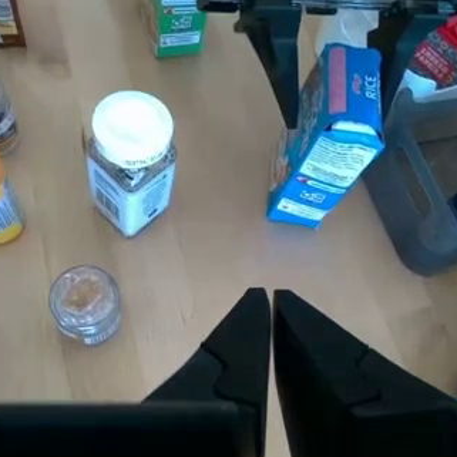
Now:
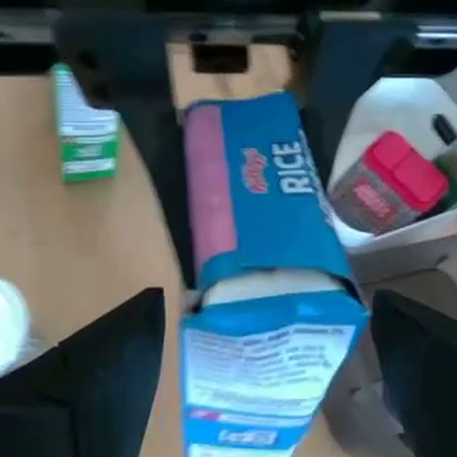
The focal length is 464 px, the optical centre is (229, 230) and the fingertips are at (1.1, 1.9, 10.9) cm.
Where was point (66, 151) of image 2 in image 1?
[163, 23]
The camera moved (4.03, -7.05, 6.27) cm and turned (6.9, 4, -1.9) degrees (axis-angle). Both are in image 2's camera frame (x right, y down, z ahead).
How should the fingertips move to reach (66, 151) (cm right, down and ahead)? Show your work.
Match in image 1: (163, 23)
Lens distortion: small
Corrected for the turn = (163, 23) rotated by (-6.9, -4, 1.9) degrees = (139, 82)
Parallax in x = 139 − 66 = 73 px
Pixels from centre = 139 − 229 = -90 px
Depth = (focal length × move right − pixels from centre × move ahead) / parallax = (464 × 4.03 − (-90) × 6.27) / 73 = (1869.92 − (-564.3)) / 73 = 2434.22 / 73 = 33.3 cm
Right of the camera = (x − centre x) × depth / focal length = (66 − 229) × 33.3 / 464 = -11.7 cm
Down from the camera = (y − centre y) × depth / focal length = (151 − 230) × 33.3 / 464 = -5.7 cm
From the fingertips = (right, down, depth) − fingertips = (-11.7, -5.7, 33.3) − (1.1, 1.9, 10.9) = (-12.8, -7.6, 22.4) cm
Is that point where the fingertips would close? no
